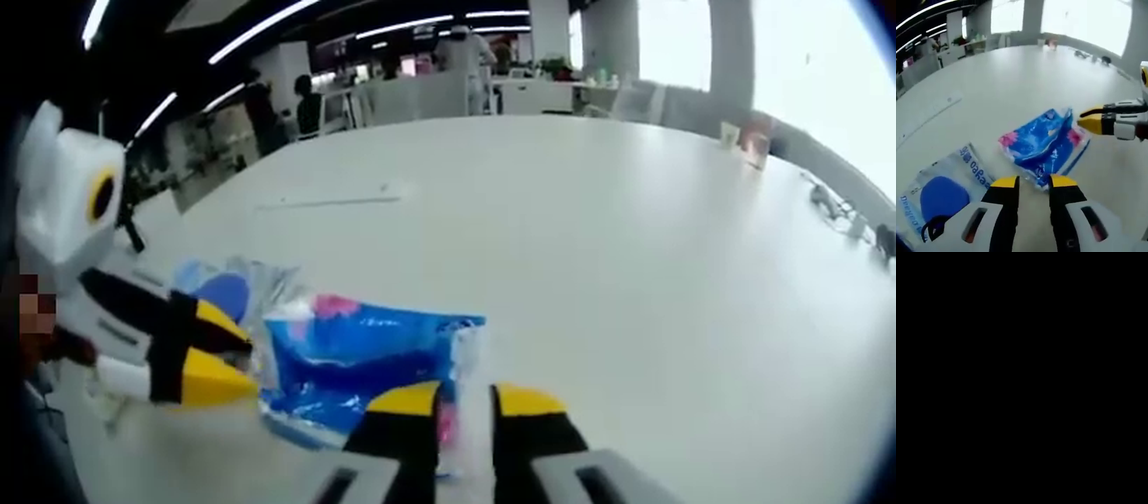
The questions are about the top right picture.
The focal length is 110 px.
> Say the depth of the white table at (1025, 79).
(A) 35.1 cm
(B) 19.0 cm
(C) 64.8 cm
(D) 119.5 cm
A
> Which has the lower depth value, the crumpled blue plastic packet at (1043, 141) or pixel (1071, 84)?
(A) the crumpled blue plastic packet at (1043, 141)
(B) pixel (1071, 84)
A
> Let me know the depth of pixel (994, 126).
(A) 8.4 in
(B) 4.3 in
A
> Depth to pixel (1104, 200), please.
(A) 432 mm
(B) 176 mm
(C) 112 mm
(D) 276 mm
C
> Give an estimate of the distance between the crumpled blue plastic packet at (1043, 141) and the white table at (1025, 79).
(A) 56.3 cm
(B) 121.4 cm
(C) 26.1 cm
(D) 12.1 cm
C
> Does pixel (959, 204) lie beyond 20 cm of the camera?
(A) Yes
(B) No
B
